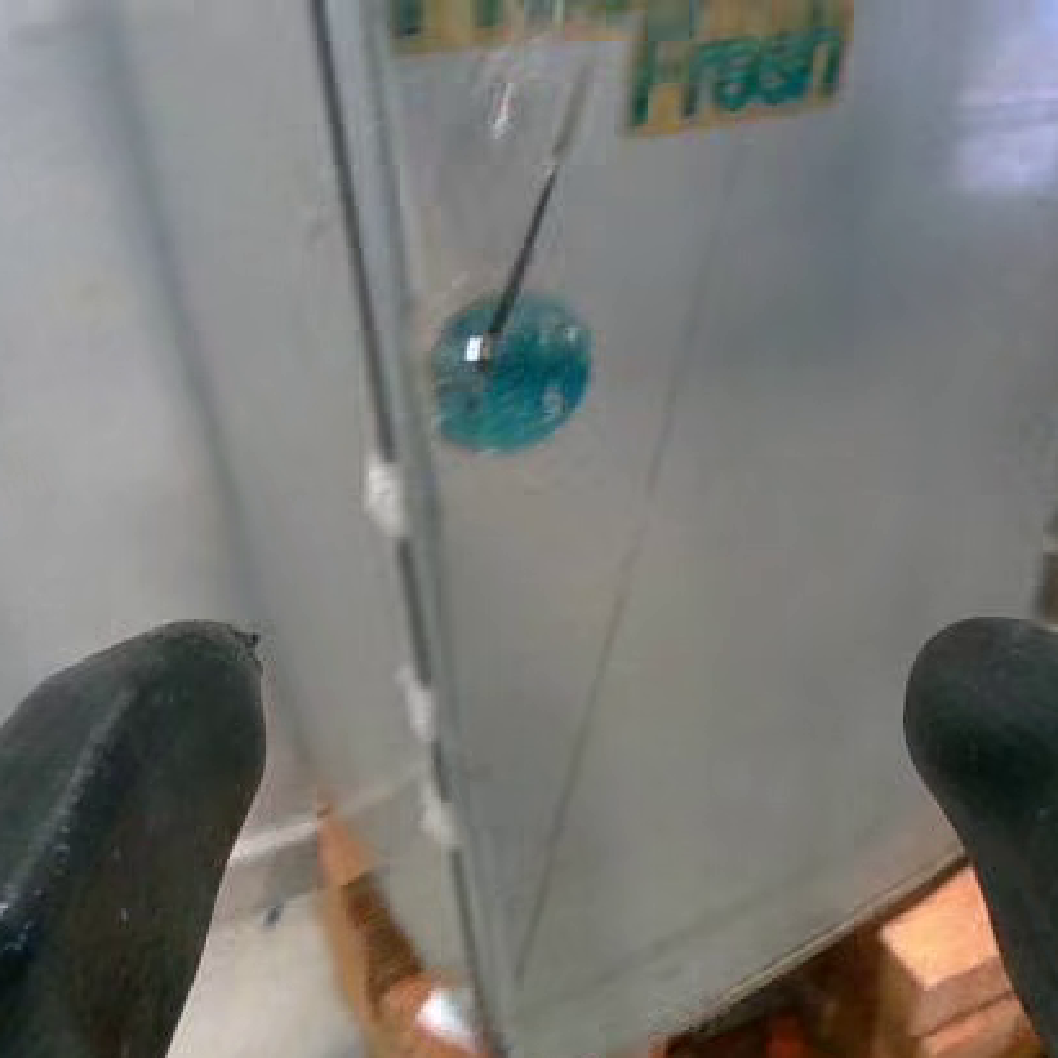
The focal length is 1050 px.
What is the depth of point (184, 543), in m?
0.937
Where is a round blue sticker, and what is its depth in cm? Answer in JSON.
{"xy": [512, 372], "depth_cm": 43.1}
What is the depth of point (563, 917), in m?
0.616
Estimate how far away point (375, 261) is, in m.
0.386
